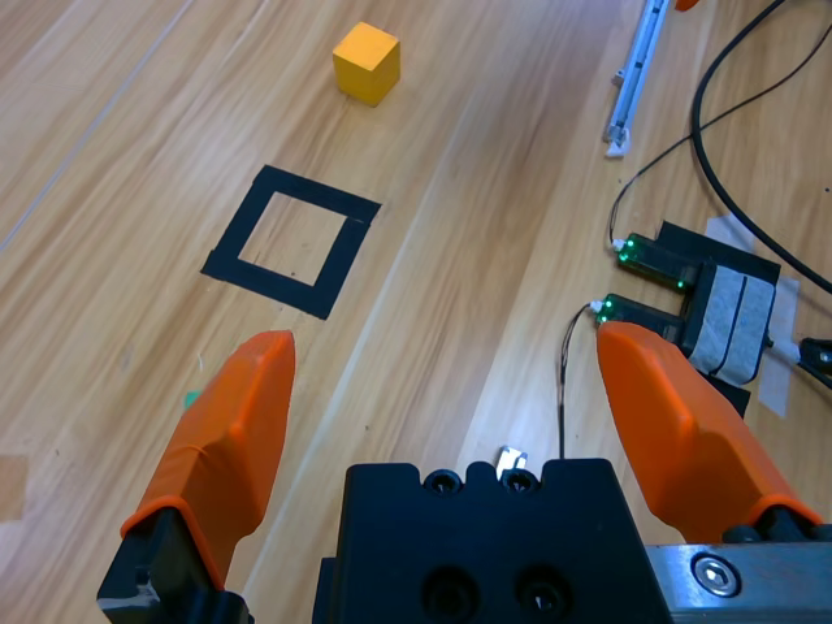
### is the yellow cube seen at (x=368, y=55) thinner than 27 millimetres across
no

